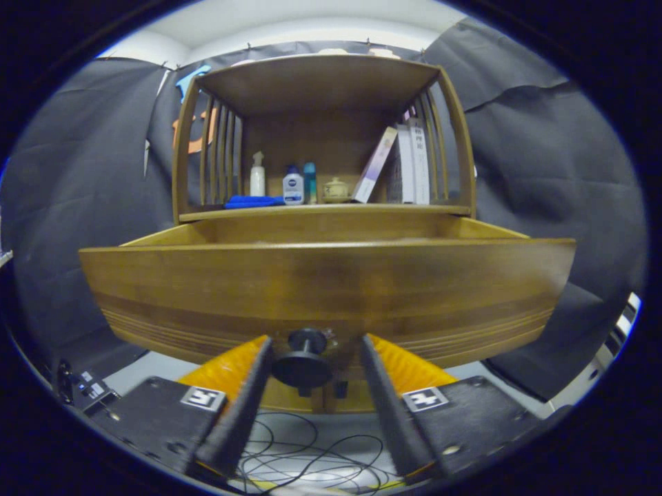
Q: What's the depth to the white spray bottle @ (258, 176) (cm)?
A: 59.8 centimeters
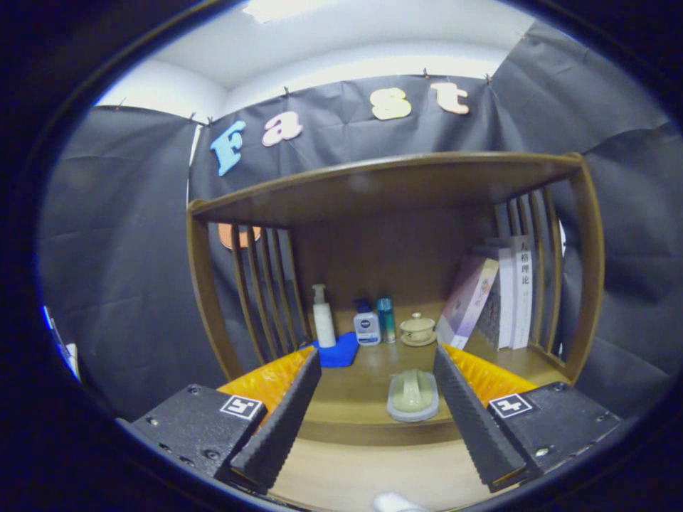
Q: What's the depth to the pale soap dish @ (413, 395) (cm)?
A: 24.8 centimeters
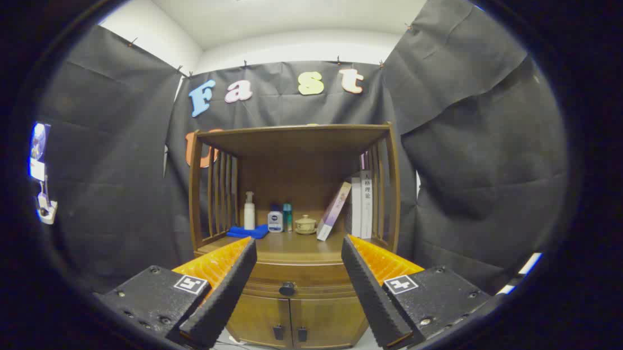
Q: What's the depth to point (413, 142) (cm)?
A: 98.6 centimeters
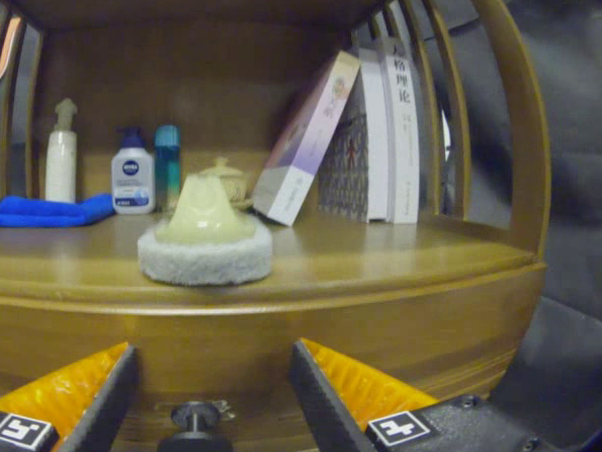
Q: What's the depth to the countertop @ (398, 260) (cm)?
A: 20.8 centimeters
